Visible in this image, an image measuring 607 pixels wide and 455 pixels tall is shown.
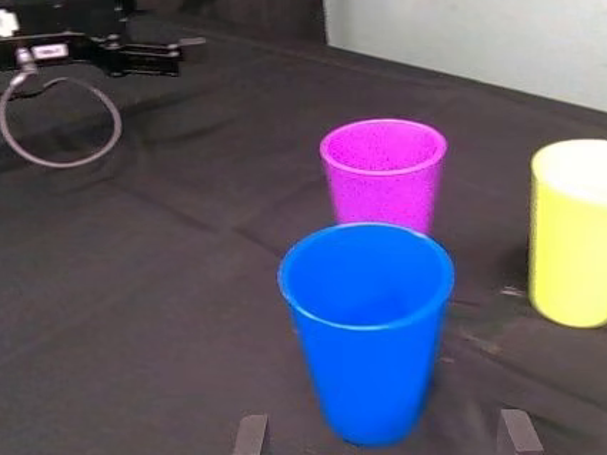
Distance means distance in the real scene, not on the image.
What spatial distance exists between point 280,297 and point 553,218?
0.15 meters

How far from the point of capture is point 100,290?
0.35 m

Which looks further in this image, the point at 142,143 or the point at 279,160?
the point at 142,143

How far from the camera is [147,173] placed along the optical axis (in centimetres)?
47.1

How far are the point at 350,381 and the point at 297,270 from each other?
1.95 inches

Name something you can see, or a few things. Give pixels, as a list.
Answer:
- blue cup (367,321)
- purple cup (384,170)

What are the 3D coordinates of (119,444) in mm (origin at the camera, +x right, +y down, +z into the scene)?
(-83, 98, 254)

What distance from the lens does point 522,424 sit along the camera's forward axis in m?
0.16

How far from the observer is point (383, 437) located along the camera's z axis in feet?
0.77

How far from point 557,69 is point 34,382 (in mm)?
758

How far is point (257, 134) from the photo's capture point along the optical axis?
0.52 metres

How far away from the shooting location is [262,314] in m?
0.32

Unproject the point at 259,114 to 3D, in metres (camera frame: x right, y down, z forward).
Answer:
(-0.042, -0.108, 0.554)

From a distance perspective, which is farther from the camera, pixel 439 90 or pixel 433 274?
pixel 439 90

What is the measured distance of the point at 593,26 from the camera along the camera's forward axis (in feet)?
2.35

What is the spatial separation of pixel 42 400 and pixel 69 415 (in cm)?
2.0

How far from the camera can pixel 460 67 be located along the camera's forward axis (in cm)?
90.0

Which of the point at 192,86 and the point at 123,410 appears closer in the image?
the point at 123,410
